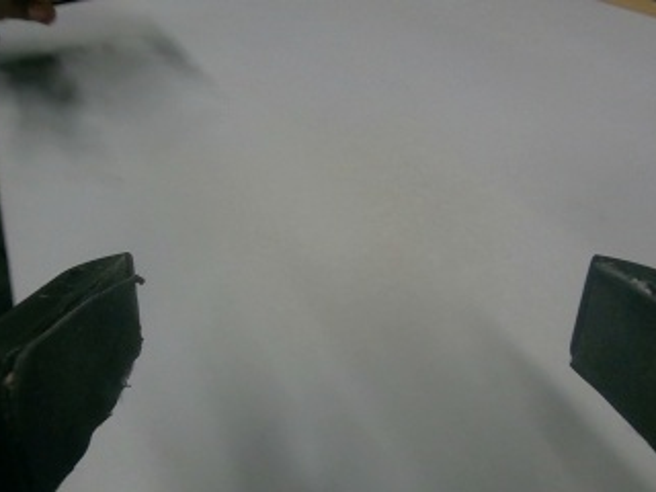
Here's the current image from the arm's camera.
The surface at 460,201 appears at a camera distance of 23.1 centimetres.
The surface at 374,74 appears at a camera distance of 32.5 centimetres.
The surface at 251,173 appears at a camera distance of 25.0 centimetres.
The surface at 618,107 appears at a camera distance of 29.0 centimetres.
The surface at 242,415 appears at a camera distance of 15.7 centimetres.
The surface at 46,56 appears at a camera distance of 35.8 centimetres.
